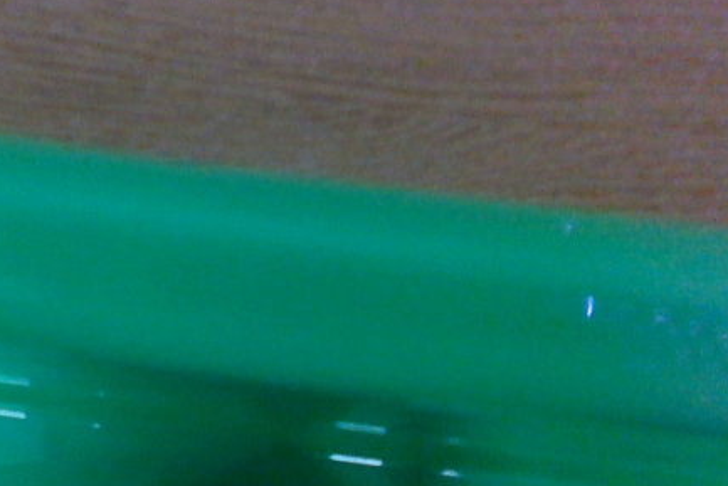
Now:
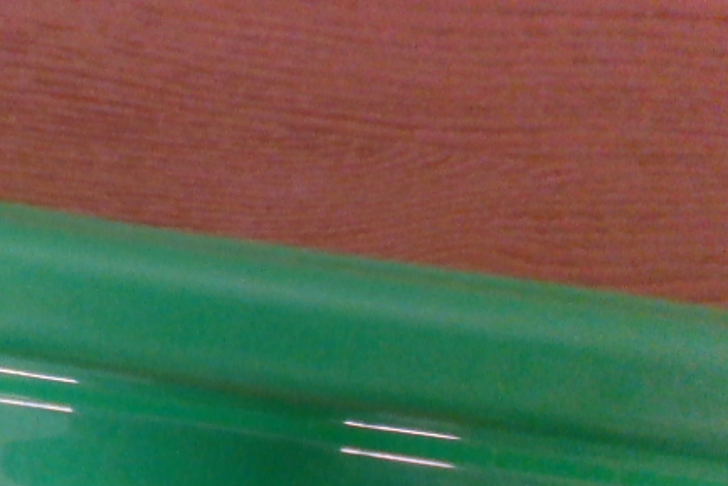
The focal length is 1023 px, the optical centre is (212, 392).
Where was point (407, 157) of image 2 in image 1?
[429, 128]
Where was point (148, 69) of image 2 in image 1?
[134, 32]
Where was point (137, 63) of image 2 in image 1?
[121, 24]
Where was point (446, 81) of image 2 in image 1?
[472, 42]
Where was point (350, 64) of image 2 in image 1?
[363, 24]
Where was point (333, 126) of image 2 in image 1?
[345, 95]
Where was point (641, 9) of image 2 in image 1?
out of view
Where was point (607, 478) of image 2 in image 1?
out of view
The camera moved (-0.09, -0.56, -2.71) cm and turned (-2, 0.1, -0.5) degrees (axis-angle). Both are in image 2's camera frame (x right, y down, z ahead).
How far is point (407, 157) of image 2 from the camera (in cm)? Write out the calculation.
Match in image 1: (429, 128)
Lens distortion: small
Without the rotation = (429, 128) rotated by (2, -0.1, 0.5) degrees = (432, 92)
Parallax in y = 92 - 157 = -65 px
Pixels from centre = 92 - 392 = -300 px
Depth = (focal length · move down - pixels from centre · move ahead) / parallax = (1023 · (-0.56) - (-300) · (-2.71)) / (-65) = (-572.88 - 813) / (-65) = -1385.88 / (-65) = 21.3 cm
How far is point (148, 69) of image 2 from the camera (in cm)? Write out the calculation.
Match in image 1: (134, 32)
Lens distortion: small
Without the rotation = (134, 32) rotated by (2, -0.1, 0.5) degrees = (135, -9)
Parallax in y = -9 - 69 = -78 px
Pixels from centre = -9 - 392 = -401 px
Depth = (focal length · move down - pixels from centre · move ahead) / parallax = (1023 · (-0.56) - (-401) · (-2.71)) / (-78) = (-572.88 - 1086.71) / (-78) = -1659.59 / (-78) = 21.3 cm
